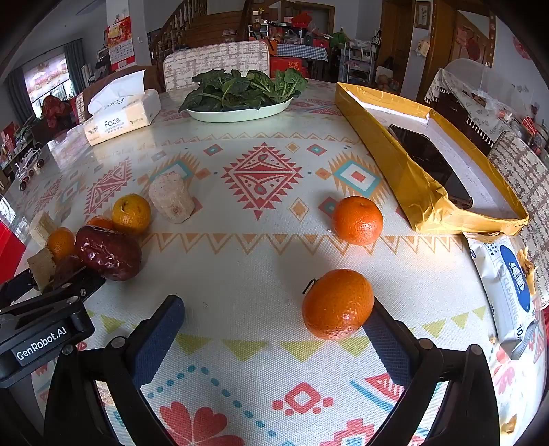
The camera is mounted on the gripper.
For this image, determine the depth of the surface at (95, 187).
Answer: ~191 millimetres
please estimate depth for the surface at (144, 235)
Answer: ~147 millimetres
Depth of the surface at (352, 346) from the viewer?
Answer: ~101 millimetres
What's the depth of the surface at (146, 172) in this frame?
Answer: ~199 millimetres
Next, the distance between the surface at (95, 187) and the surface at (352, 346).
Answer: ~307 millimetres
